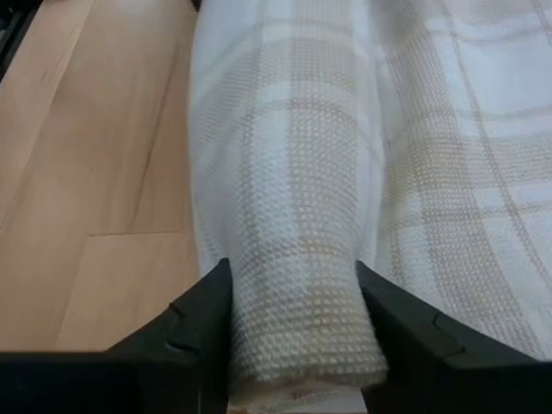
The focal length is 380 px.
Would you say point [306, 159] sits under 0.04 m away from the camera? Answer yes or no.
no
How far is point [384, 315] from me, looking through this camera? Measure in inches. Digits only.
3.0
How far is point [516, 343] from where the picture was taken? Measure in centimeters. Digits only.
11.4
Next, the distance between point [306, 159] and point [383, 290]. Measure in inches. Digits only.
1.4
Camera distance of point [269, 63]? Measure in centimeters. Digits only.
11.2
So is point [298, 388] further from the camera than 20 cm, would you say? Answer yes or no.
no
